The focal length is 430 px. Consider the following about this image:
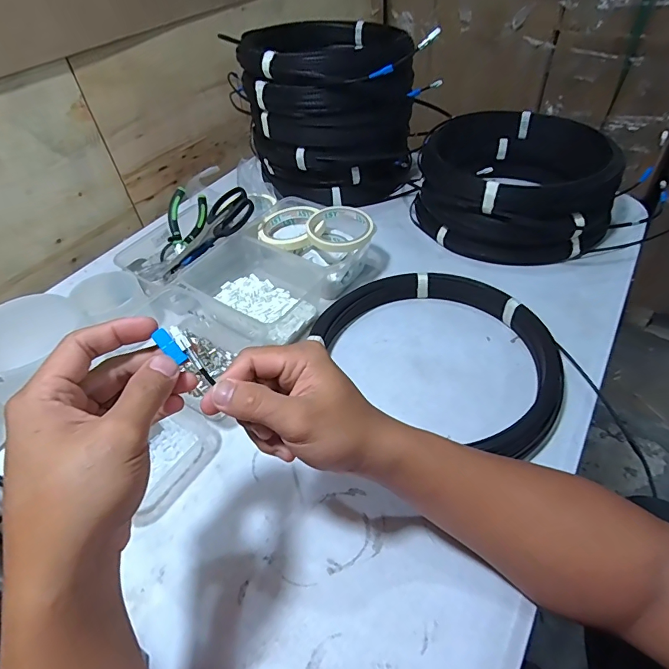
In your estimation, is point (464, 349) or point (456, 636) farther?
point (464, 349)

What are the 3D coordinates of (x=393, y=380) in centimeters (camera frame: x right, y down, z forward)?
(7.0, 5.5, 51.0)

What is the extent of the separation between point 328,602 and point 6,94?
80.0 cm

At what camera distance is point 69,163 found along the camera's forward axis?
2.457ft

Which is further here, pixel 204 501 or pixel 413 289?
pixel 413 289

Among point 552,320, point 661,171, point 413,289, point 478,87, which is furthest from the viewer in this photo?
point 478,87

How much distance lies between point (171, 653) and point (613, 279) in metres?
0.660

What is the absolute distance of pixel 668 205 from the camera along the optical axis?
114.9 cm

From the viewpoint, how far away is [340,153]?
68.8 centimetres

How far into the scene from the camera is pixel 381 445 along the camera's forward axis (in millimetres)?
292

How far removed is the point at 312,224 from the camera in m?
0.597

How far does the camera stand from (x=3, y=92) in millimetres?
631

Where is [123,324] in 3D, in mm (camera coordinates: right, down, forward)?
(-127, -6, 258)

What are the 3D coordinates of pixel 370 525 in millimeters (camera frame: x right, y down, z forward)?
(33, 177, 399)

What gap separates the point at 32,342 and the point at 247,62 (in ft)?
1.690

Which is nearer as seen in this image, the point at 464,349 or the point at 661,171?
the point at 464,349

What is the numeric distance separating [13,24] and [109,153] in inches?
8.67

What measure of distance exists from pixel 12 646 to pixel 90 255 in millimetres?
785

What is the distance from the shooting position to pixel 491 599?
0.346m

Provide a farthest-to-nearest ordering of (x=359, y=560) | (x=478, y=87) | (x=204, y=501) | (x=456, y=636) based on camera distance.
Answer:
(x=478, y=87), (x=204, y=501), (x=359, y=560), (x=456, y=636)

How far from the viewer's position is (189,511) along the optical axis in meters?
0.423

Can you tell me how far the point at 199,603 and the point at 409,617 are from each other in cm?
17.7

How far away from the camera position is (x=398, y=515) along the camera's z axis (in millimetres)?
401
